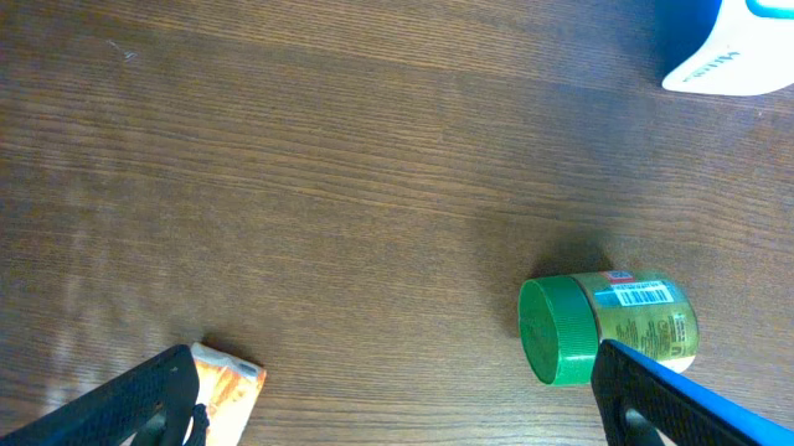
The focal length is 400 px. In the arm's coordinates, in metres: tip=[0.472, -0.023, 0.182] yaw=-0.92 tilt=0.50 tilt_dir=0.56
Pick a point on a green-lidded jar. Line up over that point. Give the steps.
Green-lidded jar: pixel (586, 309)
Spot straight below the gripper: (382, 283)
Error right in the picture ≈ 0.116 m
Error up in the picture ≈ -0.009 m
Picture right, in the arm's axes = (cos(yaw), sin(yaw)) = (cos(-0.92), sin(-0.92)) = (0.606, -0.796)
Picture up, in the arm's axes = (-sin(yaw), cos(yaw)) = (0.796, 0.606)
Move = error right × picture right + error up × picture up = 0.116 × (0.606, -0.796) + (-0.009) × (0.796, 0.606) = (0.063, -0.098) m
Goal = tip + move = (0.472, -0.023) + (0.063, -0.098) = (0.535, -0.121) m
Distance to move = √(0.063² + (-0.098)²) = 0.117 m
Lined up before moving (within 0.02 m)? 0.117 ≥ 0.02, so no
